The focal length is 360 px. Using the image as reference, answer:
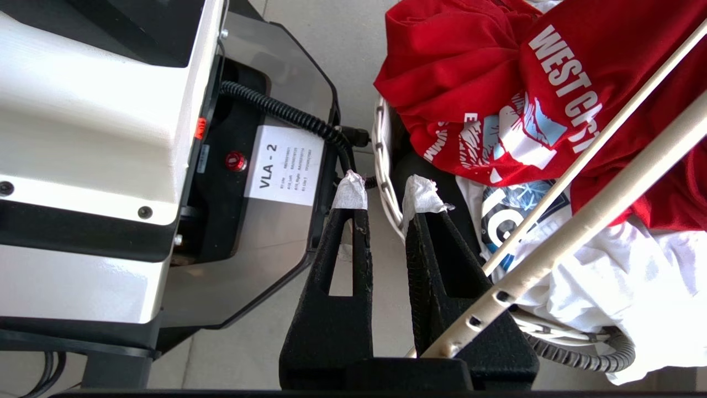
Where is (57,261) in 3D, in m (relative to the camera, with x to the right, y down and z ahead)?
(-0.241, 0.050, 0.287)

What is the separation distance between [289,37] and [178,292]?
1.303 ft

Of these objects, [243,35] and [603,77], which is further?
[243,35]

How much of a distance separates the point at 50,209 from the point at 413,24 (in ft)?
1.183

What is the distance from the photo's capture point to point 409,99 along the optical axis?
37.5 centimetres

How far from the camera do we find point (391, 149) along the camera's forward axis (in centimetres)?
41.6

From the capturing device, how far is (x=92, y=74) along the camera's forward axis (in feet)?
0.370

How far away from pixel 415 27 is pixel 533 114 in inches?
5.57

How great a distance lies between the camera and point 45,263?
0.933 feet

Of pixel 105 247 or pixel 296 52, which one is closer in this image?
pixel 105 247

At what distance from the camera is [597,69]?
29.0 cm

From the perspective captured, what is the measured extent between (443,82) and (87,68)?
0.295m

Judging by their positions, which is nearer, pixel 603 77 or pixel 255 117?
pixel 603 77

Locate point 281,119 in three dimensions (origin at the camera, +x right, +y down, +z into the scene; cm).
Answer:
(-9.9, -10.7, 48.2)

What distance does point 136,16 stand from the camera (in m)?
0.095

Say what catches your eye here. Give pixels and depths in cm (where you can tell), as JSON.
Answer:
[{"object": "hanger", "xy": [608, 204]}, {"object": "basket", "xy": [381, 143], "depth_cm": 38.5}]

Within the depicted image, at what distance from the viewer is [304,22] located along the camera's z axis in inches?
31.97

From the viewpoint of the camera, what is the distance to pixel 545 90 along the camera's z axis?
0.314m
